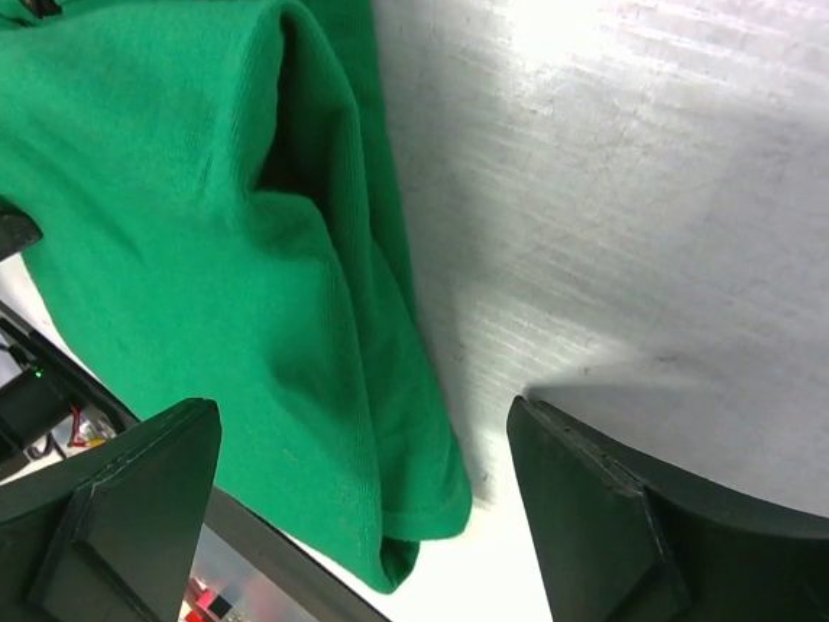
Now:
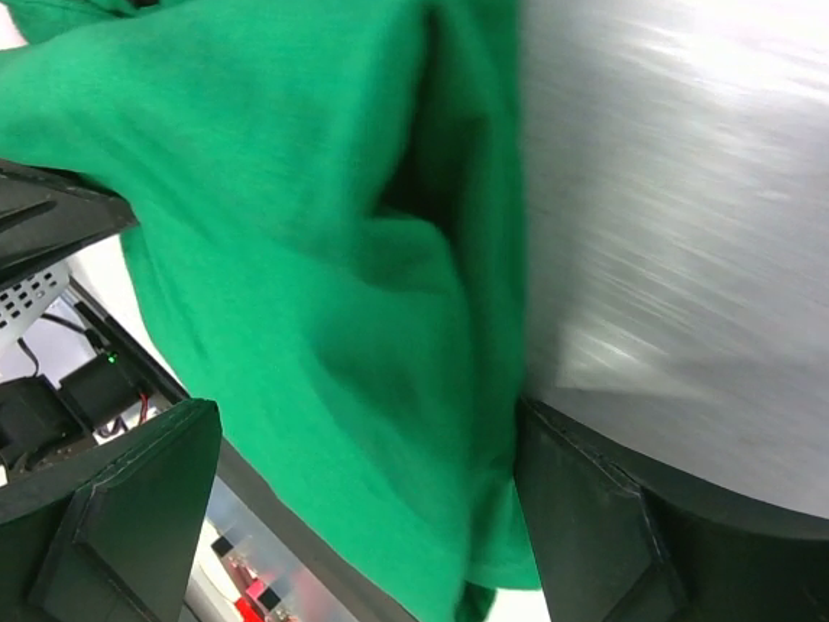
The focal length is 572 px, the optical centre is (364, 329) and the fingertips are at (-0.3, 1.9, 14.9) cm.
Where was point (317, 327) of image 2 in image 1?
[231, 307]
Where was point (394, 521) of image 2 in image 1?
[319, 482]
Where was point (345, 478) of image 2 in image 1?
[272, 451]
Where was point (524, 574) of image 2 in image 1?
[436, 523]
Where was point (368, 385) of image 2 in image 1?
[283, 356]
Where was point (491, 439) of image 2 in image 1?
[388, 395]
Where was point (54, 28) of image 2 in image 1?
out of view
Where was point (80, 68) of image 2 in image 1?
out of view
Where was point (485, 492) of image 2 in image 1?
[398, 449]
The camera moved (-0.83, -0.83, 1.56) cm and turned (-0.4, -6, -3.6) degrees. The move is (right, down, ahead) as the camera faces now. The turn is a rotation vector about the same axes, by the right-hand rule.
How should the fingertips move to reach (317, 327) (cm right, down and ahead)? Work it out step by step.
In image 1: (231, 307)
Lens distortion: small
Corrected for the turn = (231, 307) rotated by (0.4, 6, 3.6) degrees = (295, 297)
Shift in y = 297 − 327 = -30 px
Pixels from centre = 297 − 329 = -32 px
Depth = (focal length × move down − pixels from centre × move ahead) / shift = (572 × (-0.83) − (-32) × 1.56) / (-30) = (-474.76 − (-49.92)) / (-30) = -424.84 / (-30) = 14.2 cm
Right of the camera = (x − centre x) × depth / focal length = (317 − 364) × 14.2 / 572 = -1.2 cm
Down from the camera = (y − centre y) × depth / focal length = (327 − 329) × 14.2 / 572 = 0.0 cm
From the fingertips = (right, down, depth) − fingertips = (-1.2, 0.0, 14.2) − (-0.3, 1.9, 14.9) = (-0.9, -1.9, -0.7) cm
Between the fingers? maybe
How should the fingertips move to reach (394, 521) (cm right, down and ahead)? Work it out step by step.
In image 1: (319, 482)
Lens distortion: small
Corrected for the turn = (319, 482) rotated by (0.4, 6, 3.6) degrees = (370, 476)
Shift in y = 476 − 521 = -45 px
Pixels from centre = 476 − 329 = 147 px
Depth = (focal length × move down − pixels from centre × move ahead) / shift = (572 × (-0.83) − 147 × 1.56) / (-45) = (-474.76 − 229.32) / (-45) = -704.08 / (-45) = 15.6 cm
Right of the camera = (x − centre x) × depth / focal length = (394 − 364) × 15.6 / 572 = 0.8 cm
Down from the camera = (y − centre y) × depth / focal length = (521 − 329) × 15.6 / 572 = 5.2 cm
From the fingertips = (right, down, depth) − fingertips = (0.8, 5.2, 15.6) − (-0.3, 1.9, 14.9) = (1.1, 3.3, 0.7) cm
Between the fingers? no
